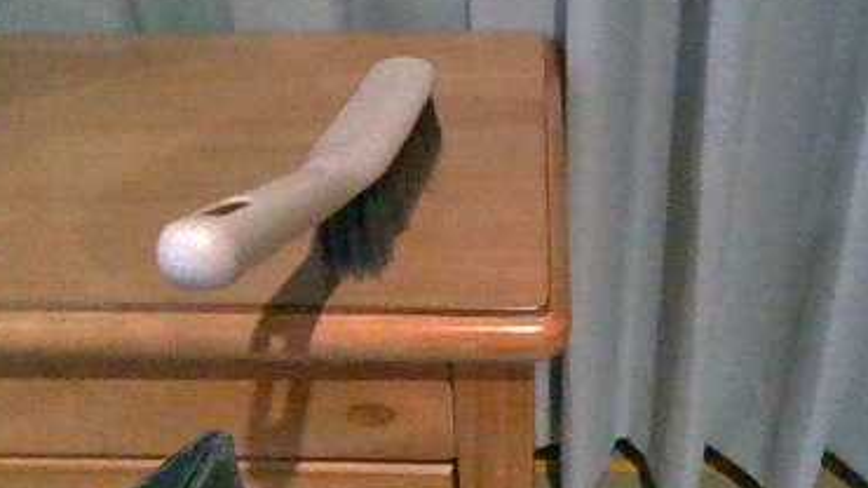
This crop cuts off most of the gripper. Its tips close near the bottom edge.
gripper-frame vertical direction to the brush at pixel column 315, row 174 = Down.
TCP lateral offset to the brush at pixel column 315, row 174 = Left 10.0 centimeters.
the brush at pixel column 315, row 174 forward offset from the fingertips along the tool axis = 27.6 centimeters.
